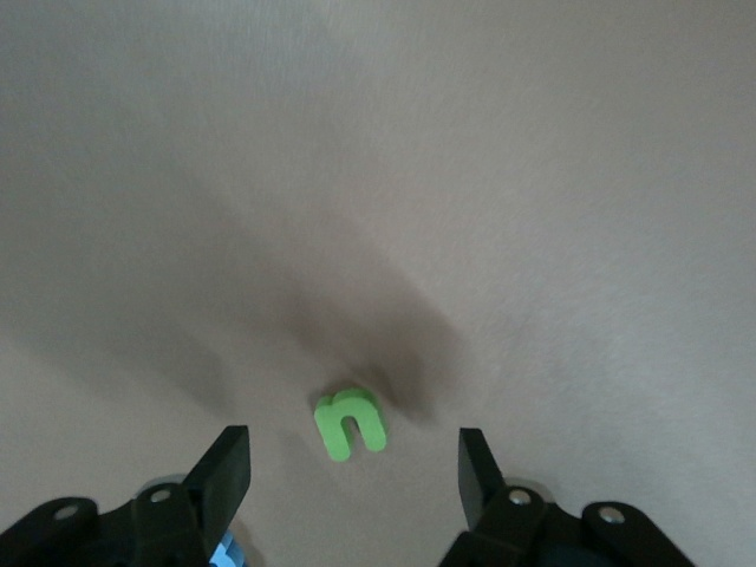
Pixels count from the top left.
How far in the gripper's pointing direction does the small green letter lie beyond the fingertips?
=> 0.6 cm from the fingertips.
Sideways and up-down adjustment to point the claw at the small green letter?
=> It needs 0.1 cm to the right and 2.0 cm up.
